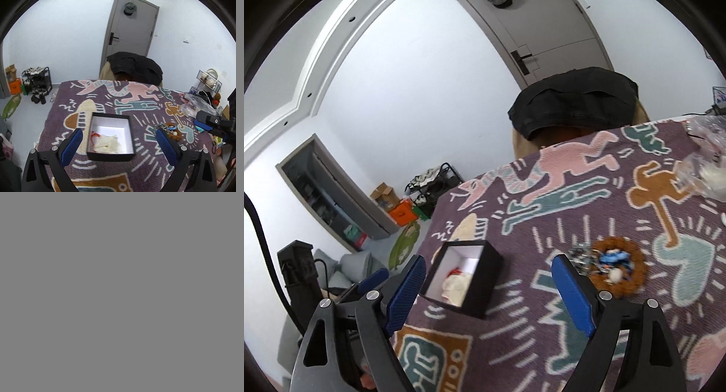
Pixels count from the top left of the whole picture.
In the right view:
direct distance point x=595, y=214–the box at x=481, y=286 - 21.8 centimeters
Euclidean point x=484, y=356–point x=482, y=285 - 11.2 centimeters
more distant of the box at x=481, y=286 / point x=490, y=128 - point x=490, y=128
